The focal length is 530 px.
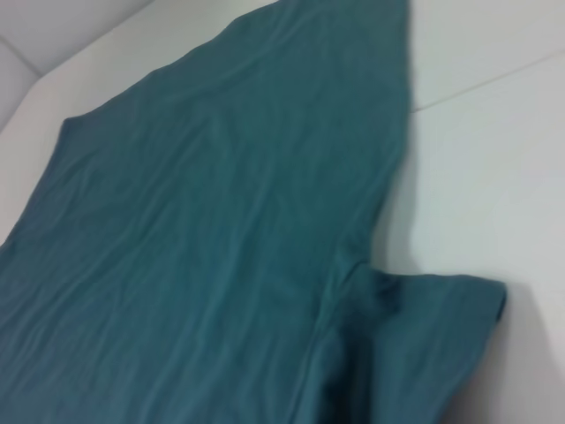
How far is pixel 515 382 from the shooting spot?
0.230 m

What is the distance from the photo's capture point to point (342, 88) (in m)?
0.444

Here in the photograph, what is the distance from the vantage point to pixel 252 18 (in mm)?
656

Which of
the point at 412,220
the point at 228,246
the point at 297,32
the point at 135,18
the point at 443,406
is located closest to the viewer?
the point at 443,406

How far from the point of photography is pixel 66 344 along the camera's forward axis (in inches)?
17.04

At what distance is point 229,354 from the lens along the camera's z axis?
321 mm

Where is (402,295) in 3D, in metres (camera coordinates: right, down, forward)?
(0.059, 0.042, 0.278)

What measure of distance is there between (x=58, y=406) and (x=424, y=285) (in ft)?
0.912

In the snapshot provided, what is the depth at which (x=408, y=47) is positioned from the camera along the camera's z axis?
429mm

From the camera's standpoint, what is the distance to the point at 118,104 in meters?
0.747

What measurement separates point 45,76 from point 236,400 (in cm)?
104.1

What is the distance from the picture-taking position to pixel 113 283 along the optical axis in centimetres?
45.2

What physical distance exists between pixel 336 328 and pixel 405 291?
1.62 inches

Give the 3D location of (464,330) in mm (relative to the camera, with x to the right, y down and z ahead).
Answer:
(83, 54, 252)

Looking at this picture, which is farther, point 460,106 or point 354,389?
point 460,106

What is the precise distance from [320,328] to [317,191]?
0.111m

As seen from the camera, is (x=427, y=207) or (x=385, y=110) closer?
(x=427, y=207)

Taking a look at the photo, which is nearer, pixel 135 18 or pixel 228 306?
pixel 228 306

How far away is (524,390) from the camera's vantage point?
0.741 ft

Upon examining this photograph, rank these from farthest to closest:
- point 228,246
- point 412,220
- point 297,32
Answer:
point 297,32 → point 228,246 → point 412,220

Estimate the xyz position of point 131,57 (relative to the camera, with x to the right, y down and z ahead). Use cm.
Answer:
(-24.8, -24.8, 85.5)

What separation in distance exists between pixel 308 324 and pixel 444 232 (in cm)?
9.1

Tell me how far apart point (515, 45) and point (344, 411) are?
10.28 inches
